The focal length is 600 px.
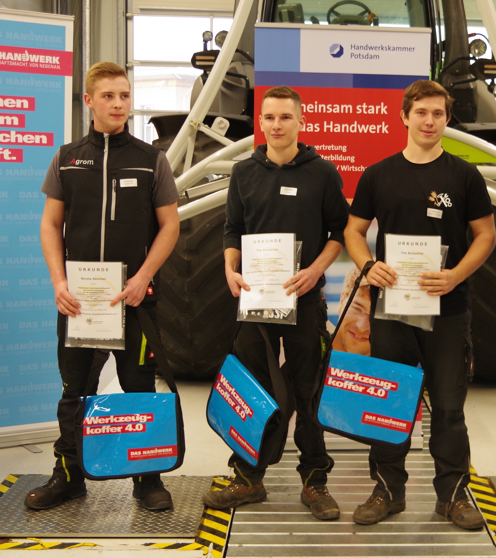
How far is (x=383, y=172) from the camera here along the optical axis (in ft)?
7.36

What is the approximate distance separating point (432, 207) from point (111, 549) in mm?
1701

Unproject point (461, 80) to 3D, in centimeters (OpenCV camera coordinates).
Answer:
(130, -120, 363)

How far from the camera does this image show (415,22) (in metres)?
3.76

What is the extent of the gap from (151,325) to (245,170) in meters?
0.72

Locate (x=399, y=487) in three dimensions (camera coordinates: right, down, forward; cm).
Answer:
(60, 82, 237)

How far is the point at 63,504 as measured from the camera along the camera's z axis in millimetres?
2512

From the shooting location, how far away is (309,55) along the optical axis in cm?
278

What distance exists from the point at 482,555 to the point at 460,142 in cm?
187

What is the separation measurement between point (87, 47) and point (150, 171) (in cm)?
755

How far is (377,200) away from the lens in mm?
2242

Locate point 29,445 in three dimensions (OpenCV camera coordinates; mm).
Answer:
(-1163, 888, 3199)

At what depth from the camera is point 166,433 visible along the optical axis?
7.67 ft

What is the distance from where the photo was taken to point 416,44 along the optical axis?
9.09 ft

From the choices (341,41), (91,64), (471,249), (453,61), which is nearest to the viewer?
(471,249)

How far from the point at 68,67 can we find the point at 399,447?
245 centimetres

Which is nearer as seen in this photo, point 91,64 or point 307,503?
point 307,503

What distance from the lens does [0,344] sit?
3117mm

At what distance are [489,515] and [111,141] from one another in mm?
2116

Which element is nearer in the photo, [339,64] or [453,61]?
[339,64]

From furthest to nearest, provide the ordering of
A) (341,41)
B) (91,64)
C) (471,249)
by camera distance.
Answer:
(91,64) > (341,41) > (471,249)

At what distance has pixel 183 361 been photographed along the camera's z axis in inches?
149

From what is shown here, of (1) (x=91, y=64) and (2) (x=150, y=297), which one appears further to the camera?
(1) (x=91, y=64)
